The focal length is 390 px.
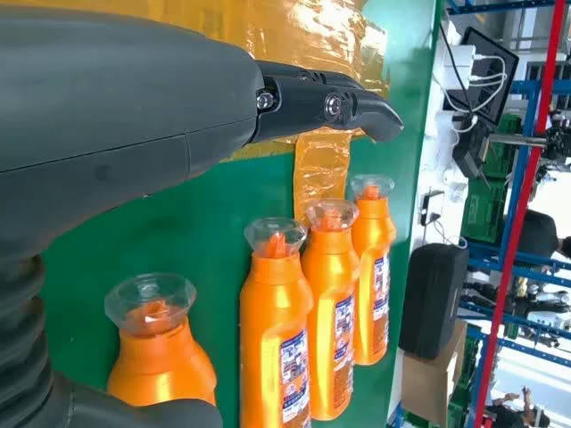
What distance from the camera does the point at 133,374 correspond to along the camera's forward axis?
9.44 inches

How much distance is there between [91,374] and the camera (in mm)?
242

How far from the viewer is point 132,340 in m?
0.236

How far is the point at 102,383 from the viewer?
250mm

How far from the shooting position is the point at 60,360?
0.222 m

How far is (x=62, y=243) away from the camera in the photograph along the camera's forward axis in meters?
0.209

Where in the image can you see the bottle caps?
(150, 299)
